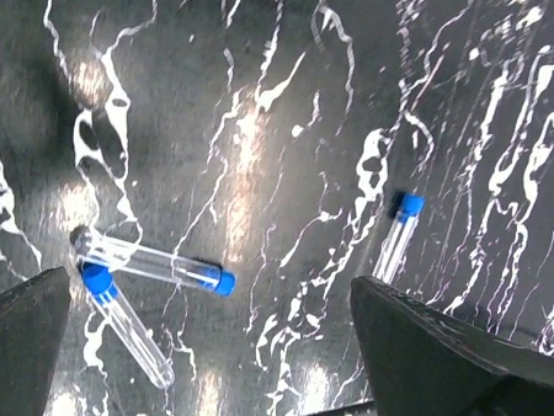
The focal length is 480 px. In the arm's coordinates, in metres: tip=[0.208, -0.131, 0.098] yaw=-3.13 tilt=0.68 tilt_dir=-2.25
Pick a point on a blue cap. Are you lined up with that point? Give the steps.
Blue cap: at (97, 280)
Where the gripper would land, going straight down: (125, 196)
Gap right in the picture: about -0.018 m
Gap up in the picture: about -0.035 m
Picture right, in the arm's axes = (cos(yaw), sin(yaw)) = (cos(-3.13), sin(-3.13)) = (-1.000, -0.012)
Picture up, in the arm's axes = (-sin(yaw), cos(yaw)) = (0.012, -1.000)
Move = gap right * picture right + gap up * picture up = -0.018 * (-1.000, -0.012) + (-0.035) * (0.012, -1.000) = (0.018, 0.035) m
Target = tip + move = (0.208, -0.131) + (0.018, 0.035) = (0.226, -0.096) m
Length of the move = sqrt(0.018^2 + 0.035^2) = 0.039 m
Lined up (within 0.02 m)? 0.039 >= 0.02, so no
